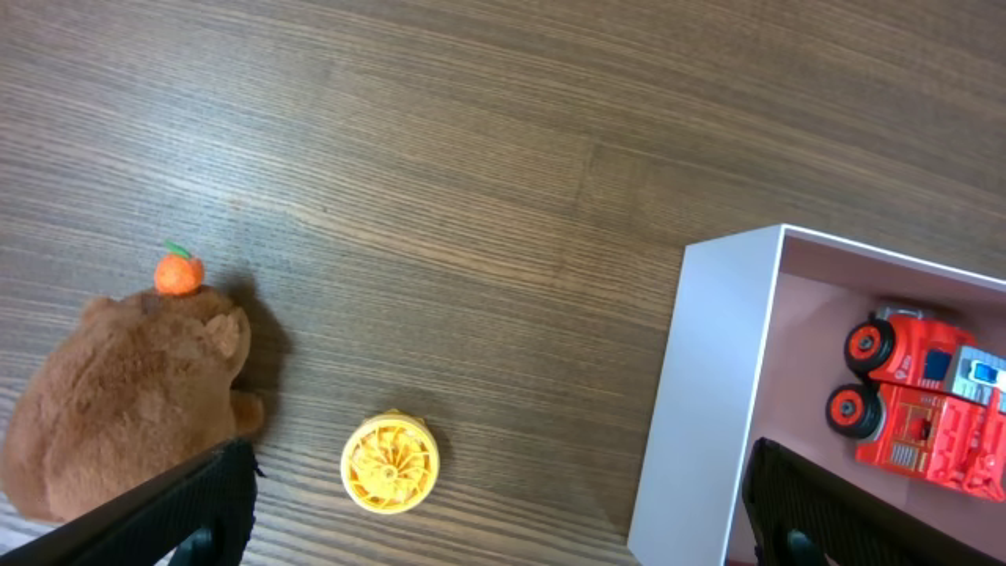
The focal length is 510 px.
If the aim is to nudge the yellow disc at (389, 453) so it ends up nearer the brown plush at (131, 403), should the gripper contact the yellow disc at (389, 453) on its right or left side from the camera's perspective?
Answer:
right
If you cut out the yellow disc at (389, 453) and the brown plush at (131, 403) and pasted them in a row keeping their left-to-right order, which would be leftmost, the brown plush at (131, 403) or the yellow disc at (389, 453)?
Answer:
the brown plush
